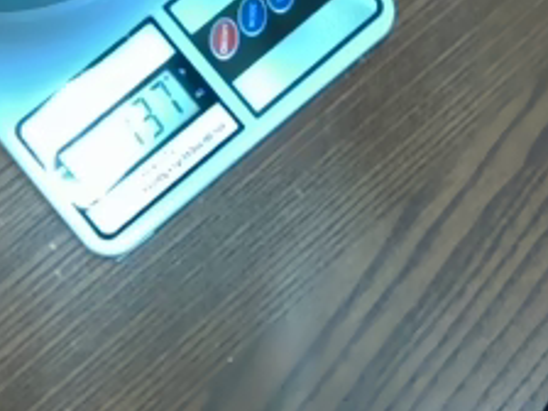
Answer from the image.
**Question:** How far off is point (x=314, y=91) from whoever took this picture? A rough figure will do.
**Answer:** That's 12 in.

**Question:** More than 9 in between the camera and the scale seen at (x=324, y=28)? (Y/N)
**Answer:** Y.

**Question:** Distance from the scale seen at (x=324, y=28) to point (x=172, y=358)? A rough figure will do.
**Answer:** Straight line: 5 in.

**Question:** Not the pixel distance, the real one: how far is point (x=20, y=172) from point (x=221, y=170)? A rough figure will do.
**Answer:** It's about 3 in.

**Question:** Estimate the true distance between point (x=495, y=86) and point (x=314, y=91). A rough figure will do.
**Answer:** About 3 in, straight-line.

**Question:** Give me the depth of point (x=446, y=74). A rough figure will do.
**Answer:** It's 13 in away.

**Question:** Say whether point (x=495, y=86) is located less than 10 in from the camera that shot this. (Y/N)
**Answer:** N.

